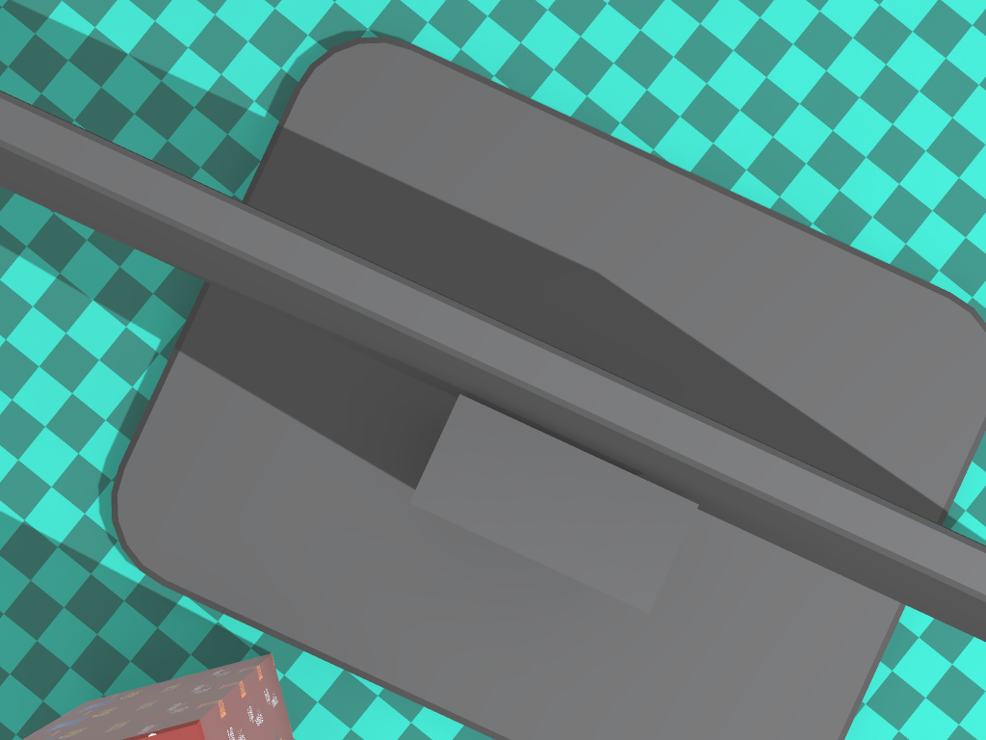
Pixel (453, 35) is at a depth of 103 cm.
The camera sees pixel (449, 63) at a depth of 102 cm.
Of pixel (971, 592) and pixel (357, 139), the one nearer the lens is pixel (971, 592).
